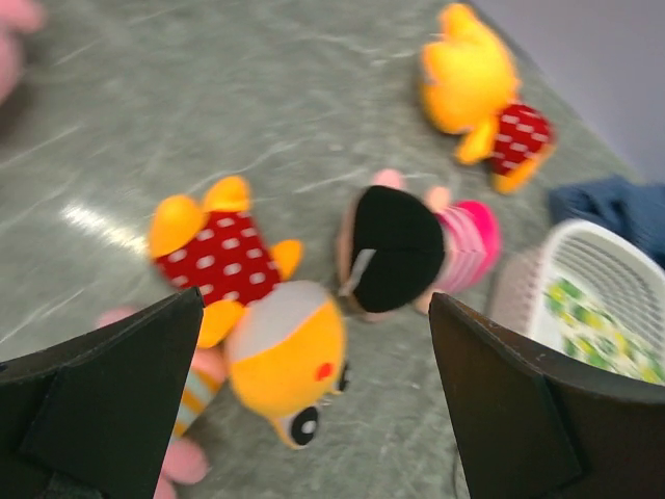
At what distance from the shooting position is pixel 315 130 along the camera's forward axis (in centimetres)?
40.6

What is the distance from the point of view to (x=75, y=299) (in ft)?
0.999

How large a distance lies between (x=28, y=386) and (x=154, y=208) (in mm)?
293

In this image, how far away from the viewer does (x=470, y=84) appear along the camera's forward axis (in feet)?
1.326

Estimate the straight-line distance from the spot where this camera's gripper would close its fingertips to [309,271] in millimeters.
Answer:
236

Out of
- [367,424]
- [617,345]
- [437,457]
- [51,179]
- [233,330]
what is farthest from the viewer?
[617,345]

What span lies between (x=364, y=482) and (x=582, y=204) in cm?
41.0

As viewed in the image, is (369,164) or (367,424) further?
(369,164)

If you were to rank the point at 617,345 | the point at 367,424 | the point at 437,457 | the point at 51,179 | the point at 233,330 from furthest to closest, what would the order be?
the point at 617,345 > the point at 437,457 > the point at 367,424 > the point at 51,179 > the point at 233,330

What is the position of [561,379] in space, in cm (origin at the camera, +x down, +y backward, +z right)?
(2.3, -7.2, 4.1)

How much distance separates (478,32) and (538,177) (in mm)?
217

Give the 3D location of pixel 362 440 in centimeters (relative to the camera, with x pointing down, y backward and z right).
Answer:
(17.9, -38.4, 2.9)

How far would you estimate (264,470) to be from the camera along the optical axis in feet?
1.132

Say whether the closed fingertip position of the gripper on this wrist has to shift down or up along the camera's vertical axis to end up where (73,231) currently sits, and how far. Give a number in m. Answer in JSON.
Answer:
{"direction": "up", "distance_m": 0.034}

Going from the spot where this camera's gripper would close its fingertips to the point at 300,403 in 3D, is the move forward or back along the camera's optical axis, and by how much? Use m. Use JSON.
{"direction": "forward", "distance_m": 0.142}

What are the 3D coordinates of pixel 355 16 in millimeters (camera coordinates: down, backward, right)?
(-261, -446, 27)

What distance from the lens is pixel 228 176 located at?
1.196 ft

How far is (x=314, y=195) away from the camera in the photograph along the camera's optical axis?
397 mm

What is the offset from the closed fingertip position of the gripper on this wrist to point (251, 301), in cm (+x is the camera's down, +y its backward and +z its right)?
(1.8, -14.6, -5.2)

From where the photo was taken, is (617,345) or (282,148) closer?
(282,148)

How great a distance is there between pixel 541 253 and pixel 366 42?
29.3cm

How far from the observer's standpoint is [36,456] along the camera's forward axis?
6.8 centimetres

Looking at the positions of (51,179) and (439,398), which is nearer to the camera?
(51,179)

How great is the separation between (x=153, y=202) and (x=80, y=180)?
5.5 centimetres

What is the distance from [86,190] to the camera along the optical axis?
317 millimetres

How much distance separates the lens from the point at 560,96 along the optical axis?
0.579 m

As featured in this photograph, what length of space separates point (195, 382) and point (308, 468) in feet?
0.510
